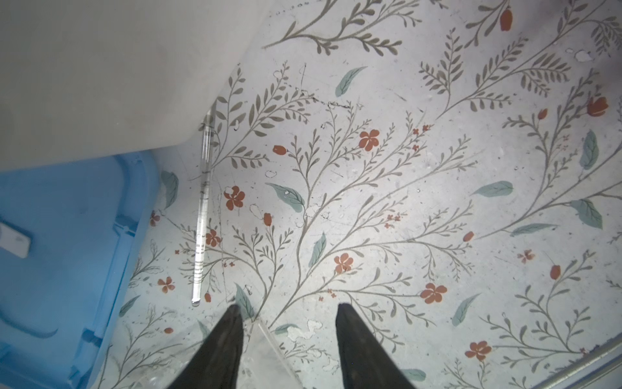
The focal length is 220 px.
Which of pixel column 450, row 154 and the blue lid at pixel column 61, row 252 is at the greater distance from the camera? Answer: the blue lid at pixel column 61, row 252
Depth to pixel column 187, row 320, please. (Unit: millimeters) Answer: roughly 187 mm
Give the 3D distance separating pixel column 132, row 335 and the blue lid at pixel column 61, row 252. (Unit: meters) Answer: roughly 0.088 m
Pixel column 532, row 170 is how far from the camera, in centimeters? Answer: roughly 14.8 cm
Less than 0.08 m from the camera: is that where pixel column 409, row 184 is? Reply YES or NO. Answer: NO
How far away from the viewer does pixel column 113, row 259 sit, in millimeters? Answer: roughly 174 mm
